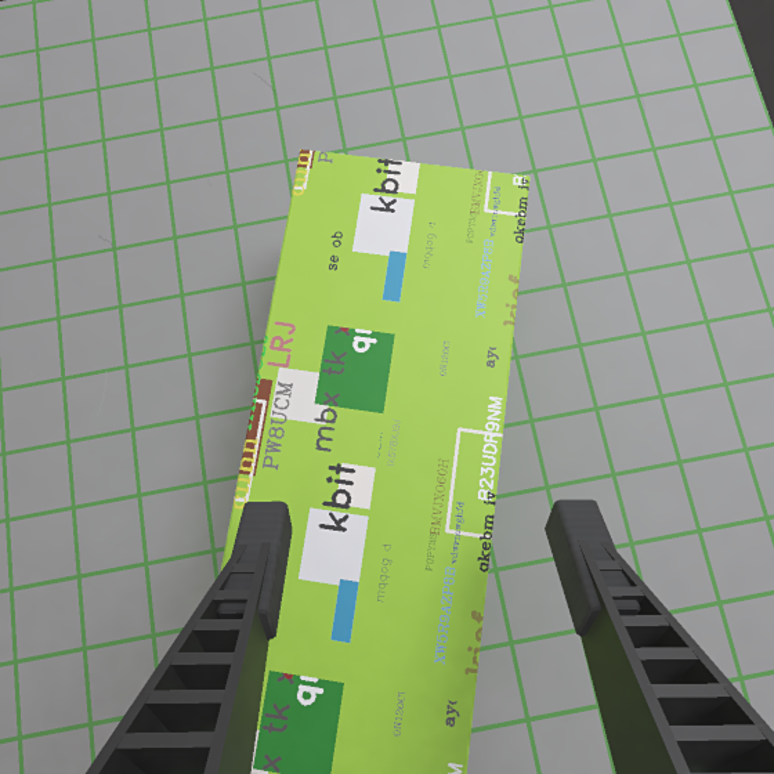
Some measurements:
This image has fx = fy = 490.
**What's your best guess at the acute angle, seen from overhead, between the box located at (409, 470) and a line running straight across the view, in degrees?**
82 degrees

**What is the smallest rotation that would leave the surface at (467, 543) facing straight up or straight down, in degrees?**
0 degrees

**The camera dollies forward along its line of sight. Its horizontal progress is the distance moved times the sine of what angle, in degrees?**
9 degrees

